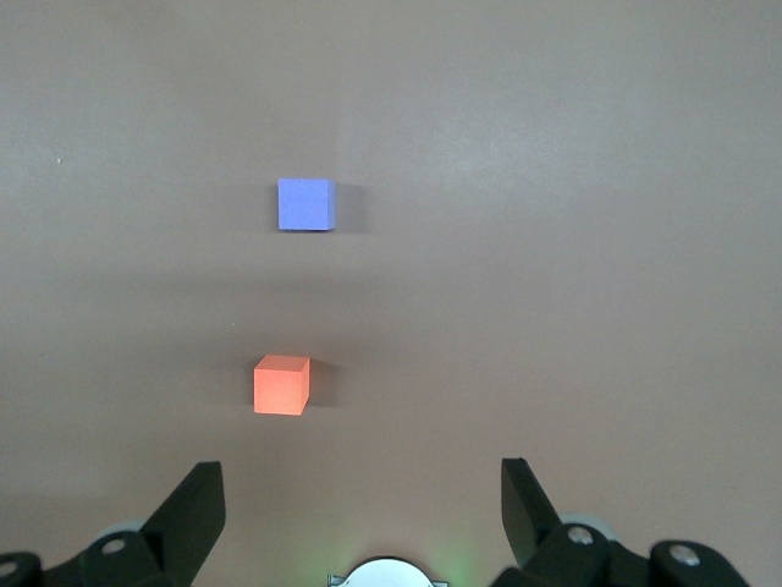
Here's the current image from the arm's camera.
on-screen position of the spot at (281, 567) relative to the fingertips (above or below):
below
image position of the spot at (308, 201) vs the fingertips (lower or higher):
higher
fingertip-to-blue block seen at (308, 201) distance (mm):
446
